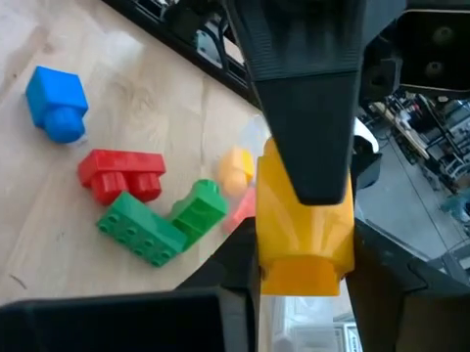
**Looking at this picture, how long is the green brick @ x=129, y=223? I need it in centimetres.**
6.3 cm

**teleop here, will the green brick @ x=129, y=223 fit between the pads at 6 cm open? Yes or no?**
Yes

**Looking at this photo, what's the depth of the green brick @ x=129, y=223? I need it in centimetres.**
23.9 cm

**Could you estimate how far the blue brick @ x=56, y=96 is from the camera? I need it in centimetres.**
24.7 cm

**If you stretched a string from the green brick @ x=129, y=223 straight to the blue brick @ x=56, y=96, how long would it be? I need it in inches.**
4.6 in

